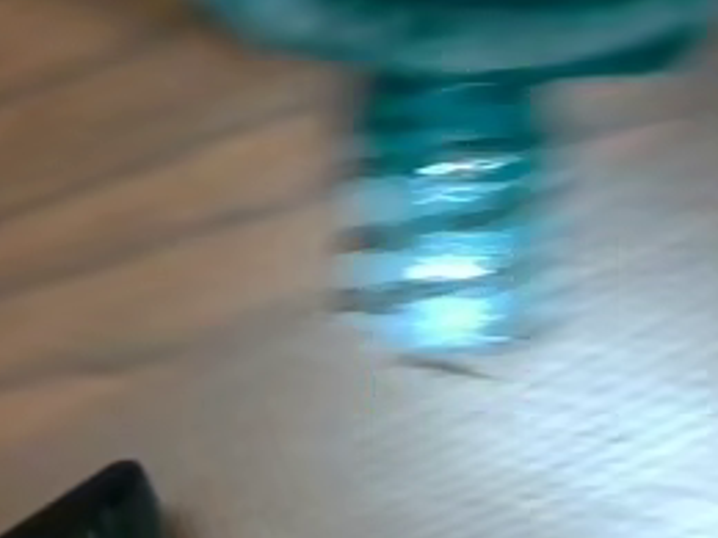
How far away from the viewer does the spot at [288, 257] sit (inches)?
6.5in
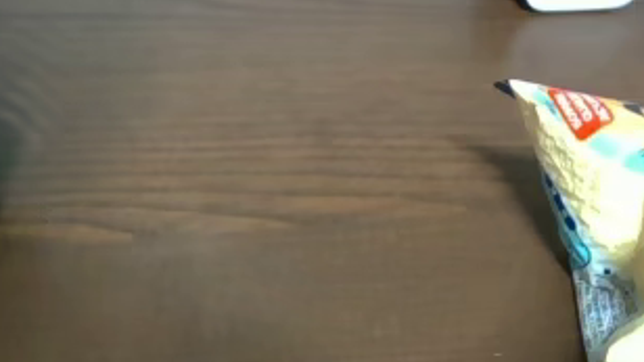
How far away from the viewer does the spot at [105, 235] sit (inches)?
12.3in
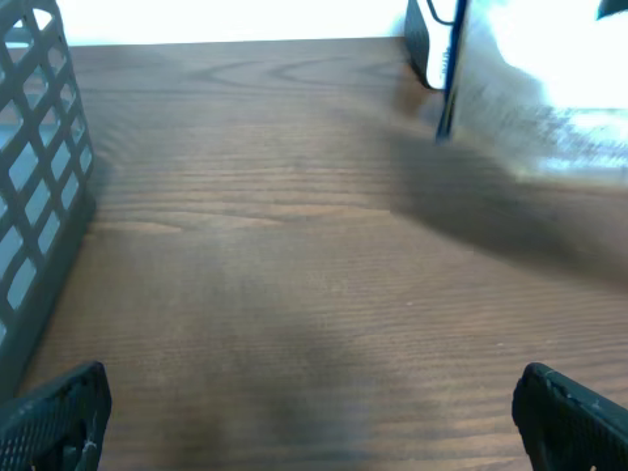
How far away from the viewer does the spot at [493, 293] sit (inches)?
11.0in
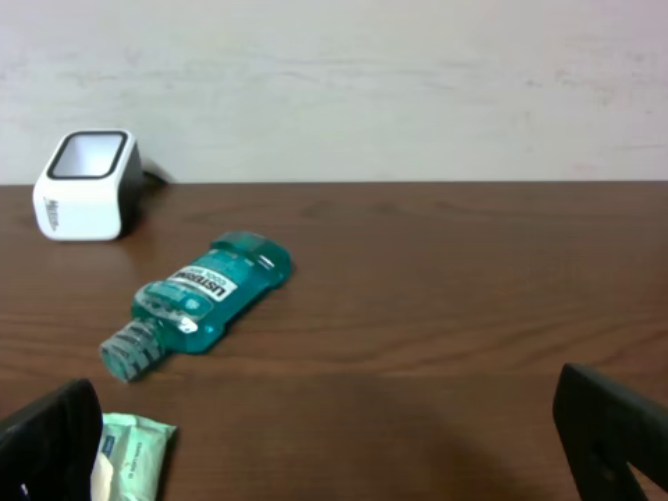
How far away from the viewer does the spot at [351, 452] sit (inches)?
10.8in
